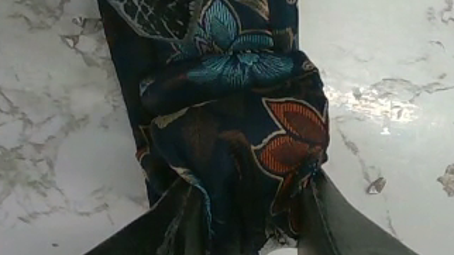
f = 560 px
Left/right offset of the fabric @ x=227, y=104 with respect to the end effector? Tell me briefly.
Looks like 0.006 meters to the left.
